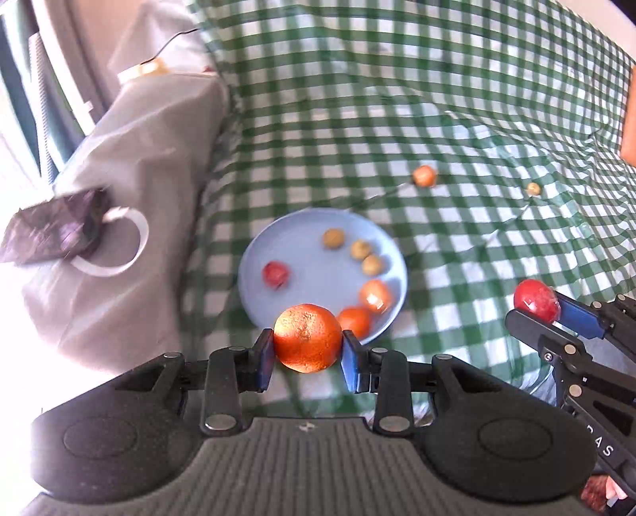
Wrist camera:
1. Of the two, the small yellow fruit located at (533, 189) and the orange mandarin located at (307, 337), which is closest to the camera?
orange mandarin
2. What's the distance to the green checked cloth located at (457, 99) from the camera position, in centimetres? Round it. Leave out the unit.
57
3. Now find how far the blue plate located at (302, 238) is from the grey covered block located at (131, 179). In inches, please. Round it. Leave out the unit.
9
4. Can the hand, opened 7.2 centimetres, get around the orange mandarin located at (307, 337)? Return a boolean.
true
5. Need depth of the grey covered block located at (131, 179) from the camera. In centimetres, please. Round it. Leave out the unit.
27
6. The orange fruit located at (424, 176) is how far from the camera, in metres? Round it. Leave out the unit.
0.45
